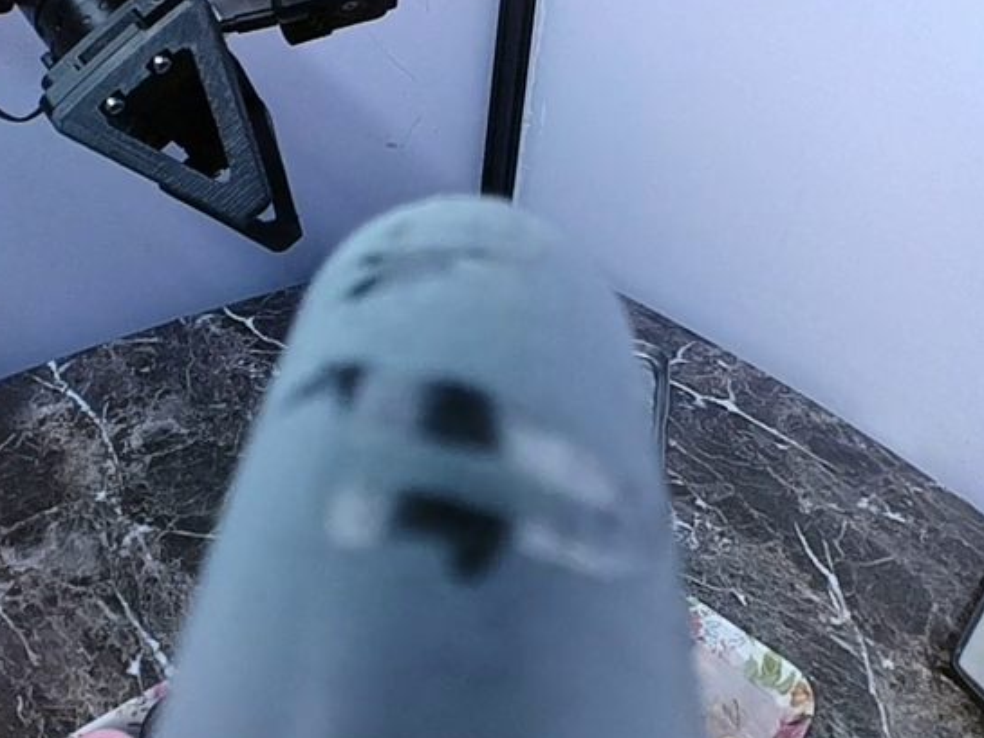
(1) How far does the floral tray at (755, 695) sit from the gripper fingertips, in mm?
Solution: Approximately 225 millimetres.
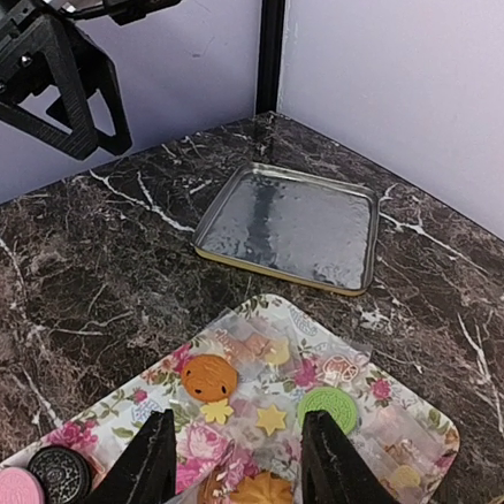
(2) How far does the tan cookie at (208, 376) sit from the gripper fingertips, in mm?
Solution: Approximately 196 millimetres.
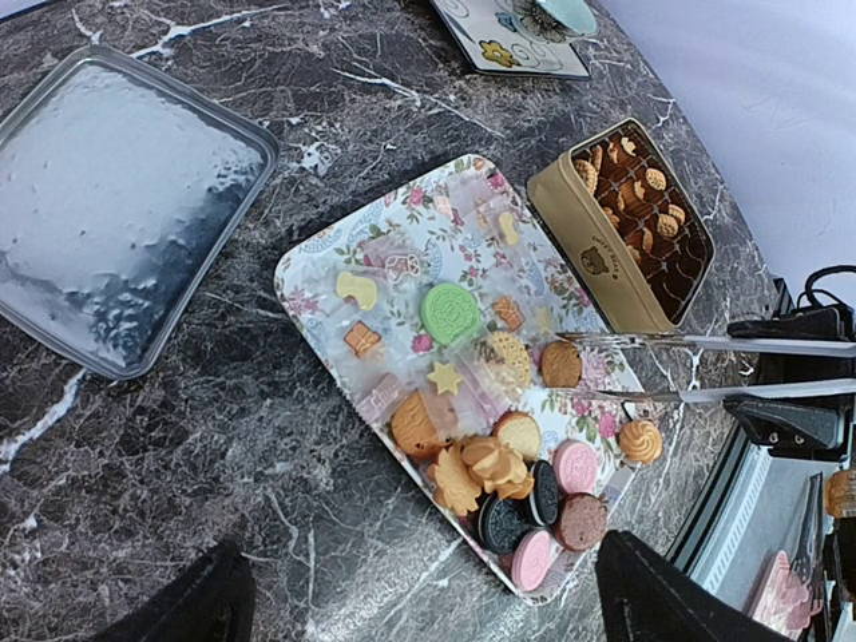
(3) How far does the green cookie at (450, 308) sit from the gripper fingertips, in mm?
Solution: Approximately 223 millimetres.
